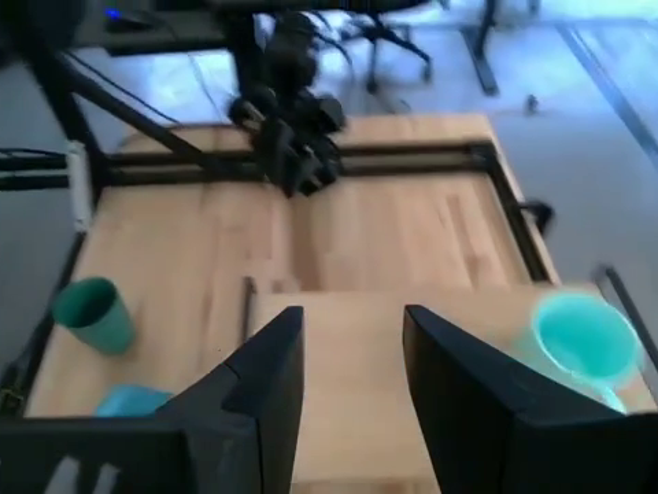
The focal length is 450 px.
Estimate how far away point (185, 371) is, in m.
0.613
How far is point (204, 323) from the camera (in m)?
0.658
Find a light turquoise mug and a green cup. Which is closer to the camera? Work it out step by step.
Light turquoise mug: pixel (577, 345), depth ≈ 42.2 cm
Green cup: pixel (108, 321), depth ≈ 55.4 cm
Depths: 42.2 < 55.4
Answer: light turquoise mug
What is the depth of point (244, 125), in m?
0.594
